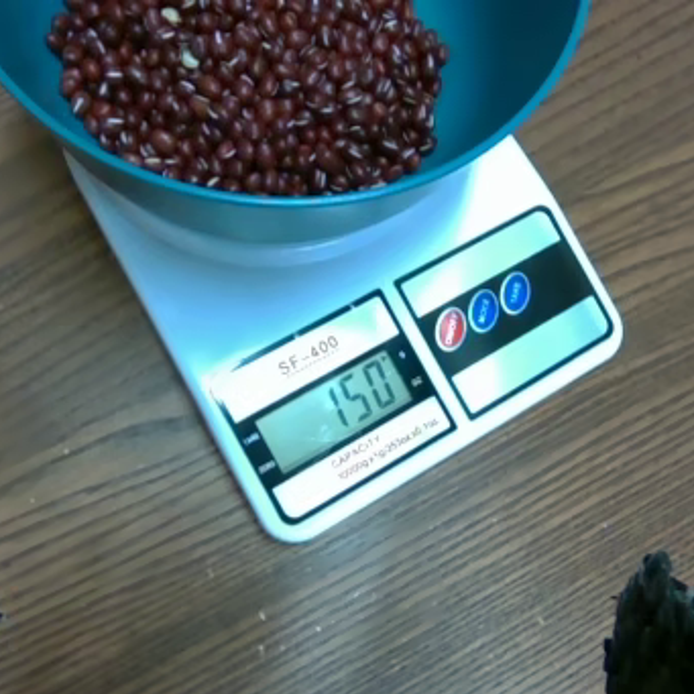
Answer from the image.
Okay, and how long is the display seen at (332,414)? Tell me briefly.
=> The true length of the display seen at (332,414), not its pixel size, is 5.1 centimetres.
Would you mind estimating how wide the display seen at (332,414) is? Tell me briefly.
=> The estimated width of the display seen at (332,414) is 2.1 centimetres.
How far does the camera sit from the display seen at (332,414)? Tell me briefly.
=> In camera coordinates, the display seen at (332,414) has a depth of 22.4 centimetres.
